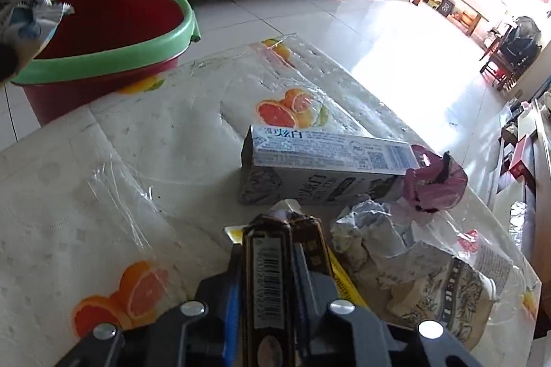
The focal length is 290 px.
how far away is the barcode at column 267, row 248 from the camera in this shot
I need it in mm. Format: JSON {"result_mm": 107}
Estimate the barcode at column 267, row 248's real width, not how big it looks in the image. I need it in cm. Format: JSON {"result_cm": 1.0}
